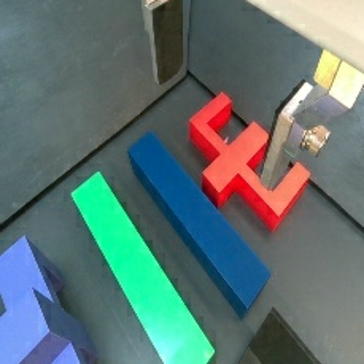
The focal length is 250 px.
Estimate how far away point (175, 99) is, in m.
0.412
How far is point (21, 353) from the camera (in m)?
0.158
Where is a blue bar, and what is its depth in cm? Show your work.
Pixel: (199, 223)
Endpoints: (180, 236), (215, 209)
Span in pixels = √((215 - 180)² + (236 - 209)²) = 44 px
Actual span ≈ 4.8 cm
Depth = focal length × actual span / span in pixels = 250 × 4.8 / 44 = 27.3 cm
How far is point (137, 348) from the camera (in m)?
0.247
